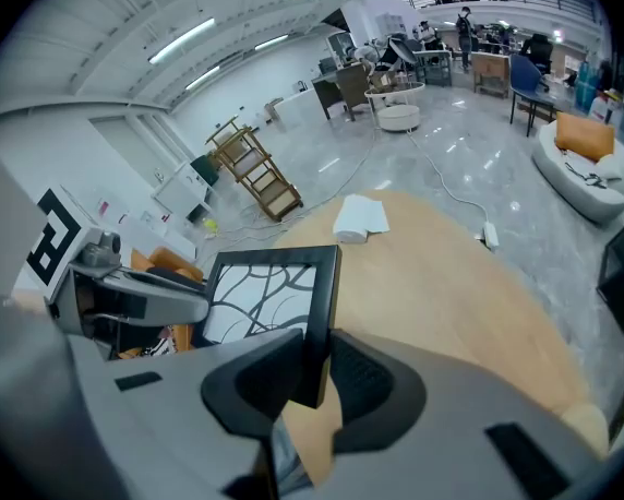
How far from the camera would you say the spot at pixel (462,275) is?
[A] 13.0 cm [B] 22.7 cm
B
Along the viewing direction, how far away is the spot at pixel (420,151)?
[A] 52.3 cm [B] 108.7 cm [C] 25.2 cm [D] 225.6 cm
B
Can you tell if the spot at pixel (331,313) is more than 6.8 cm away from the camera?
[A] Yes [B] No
A
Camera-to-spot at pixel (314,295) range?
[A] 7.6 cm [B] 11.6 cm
B
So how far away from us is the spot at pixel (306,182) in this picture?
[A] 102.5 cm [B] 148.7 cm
B
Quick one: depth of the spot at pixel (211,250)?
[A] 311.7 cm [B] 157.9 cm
B
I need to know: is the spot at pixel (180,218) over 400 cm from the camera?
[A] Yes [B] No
B
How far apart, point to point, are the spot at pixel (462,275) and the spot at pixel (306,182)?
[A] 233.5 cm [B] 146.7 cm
B
